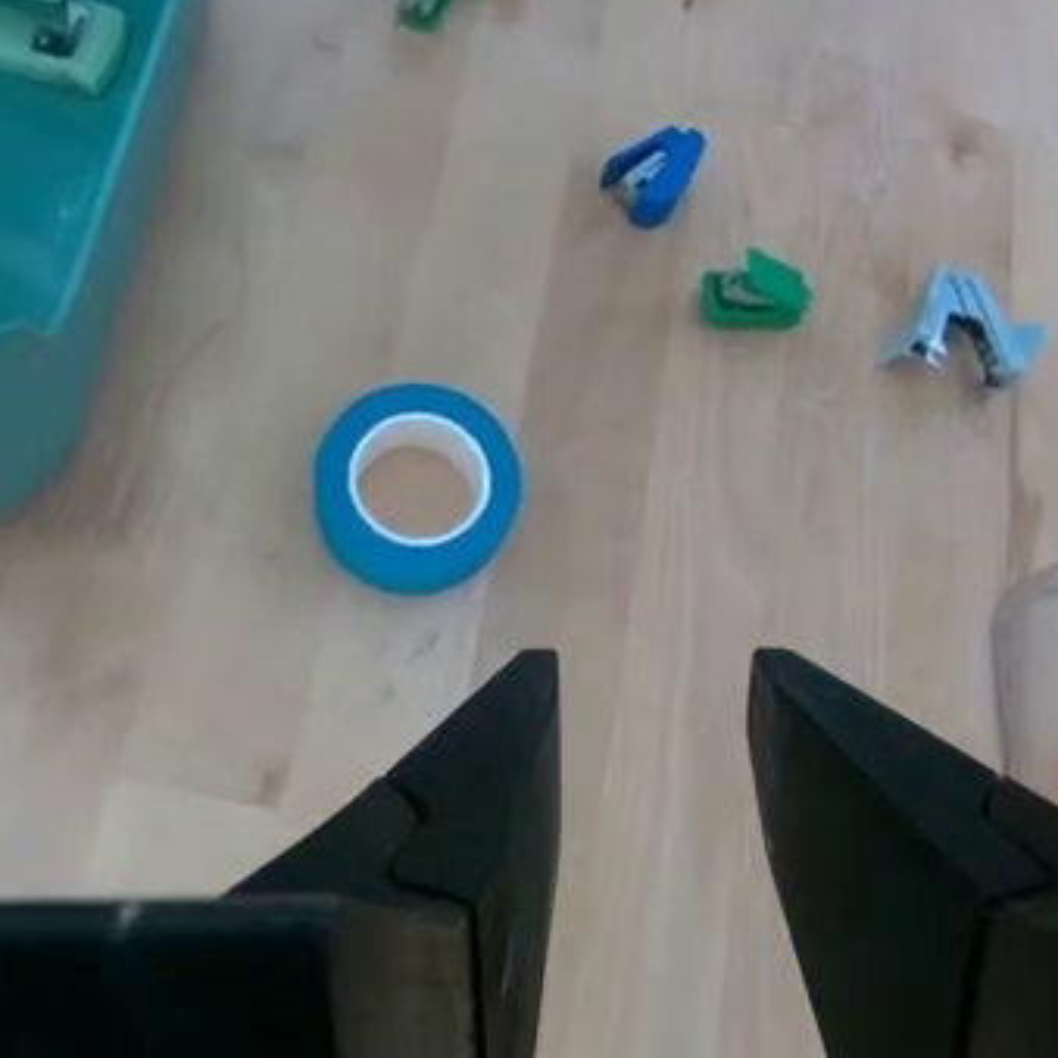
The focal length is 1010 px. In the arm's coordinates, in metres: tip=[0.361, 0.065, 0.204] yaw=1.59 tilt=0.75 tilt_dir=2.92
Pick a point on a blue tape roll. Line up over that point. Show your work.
Blue tape roll: at (419, 416)
Where the gripper would land: (437, 823)
Offset right in the image ≈ -0.015 m
Offset up in the image ≈ 0.117 m
Image right, in the arm's axes = (cos(yaw), sin(yaw)) = (cos(1.59), sin(1.59)) = (-0.019, 1.000)
Image up, in the arm's axes = (-sin(yaw), cos(yaw)) = (-1.000, -0.019)
Move = offset right * image right + offset up * image up = -0.015 * (-0.019, 1.000) + 0.117 * (-1.000, -0.019) = (-0.117, -0.017) m
Target = tip + move = (0.361, 0.065) + (-0.117, -0.017) = (0.244, 0.048) m
Distance to move = sqrt((-0.117)^2 + (-0.017)^2) = 0.118 m
Lined up to begin with (within 0.02 m)? 0.118 >= 0.02, so no
